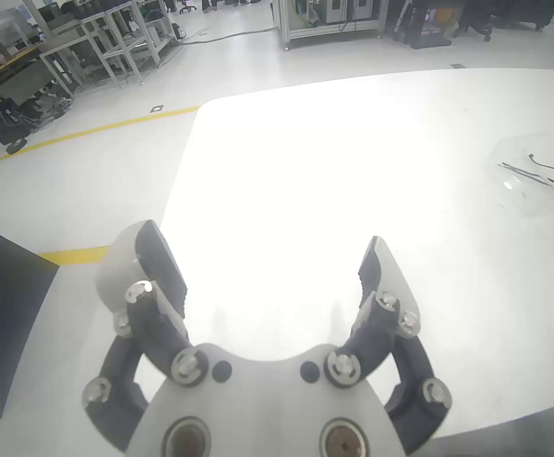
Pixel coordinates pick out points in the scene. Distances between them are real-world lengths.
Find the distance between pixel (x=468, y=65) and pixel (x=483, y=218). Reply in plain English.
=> The direct distance between pixel (x=468, y=65) and pixel (x=483, y=218) works out to 282.6 cm.
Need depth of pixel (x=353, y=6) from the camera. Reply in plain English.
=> Measured from the camera, pixel (x=353, y=6) is 217.6 cm away.
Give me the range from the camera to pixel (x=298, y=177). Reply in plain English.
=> From where the picture was taken, pixel (x=298, y=177) is about 30.1 cm away.
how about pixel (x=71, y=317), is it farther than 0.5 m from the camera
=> yes
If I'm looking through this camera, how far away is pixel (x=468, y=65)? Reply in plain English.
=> The depth of pixel (x=468, y=65) is 181.1 cm.
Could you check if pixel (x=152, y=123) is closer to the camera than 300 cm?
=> yes
